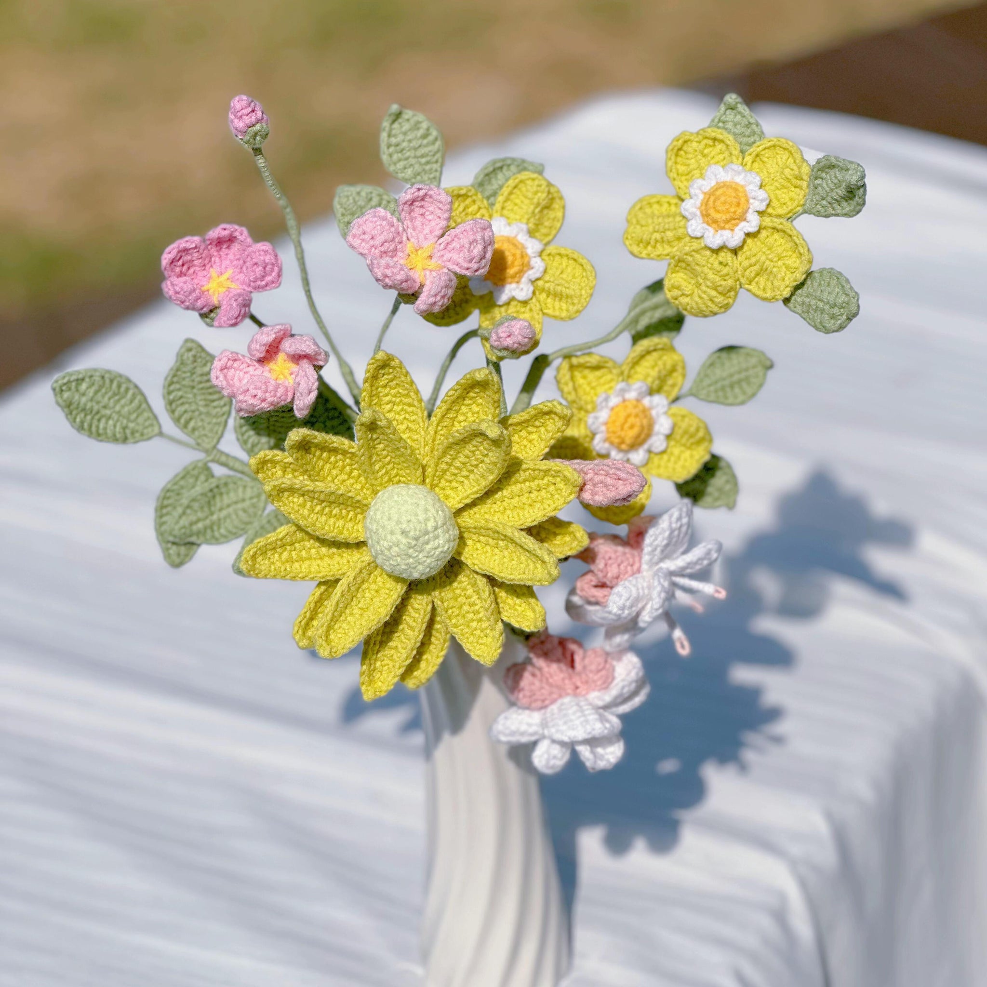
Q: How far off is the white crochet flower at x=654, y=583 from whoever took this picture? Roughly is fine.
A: 65 cm
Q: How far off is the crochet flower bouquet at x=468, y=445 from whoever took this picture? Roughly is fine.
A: 62 cm
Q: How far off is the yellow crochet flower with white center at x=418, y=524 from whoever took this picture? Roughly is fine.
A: 61 cm
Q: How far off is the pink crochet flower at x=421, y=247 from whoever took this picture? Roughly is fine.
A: 62 cm
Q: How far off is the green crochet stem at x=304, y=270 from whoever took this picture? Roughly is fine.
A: 62 cm
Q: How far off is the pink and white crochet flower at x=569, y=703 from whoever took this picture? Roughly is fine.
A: 67 cm
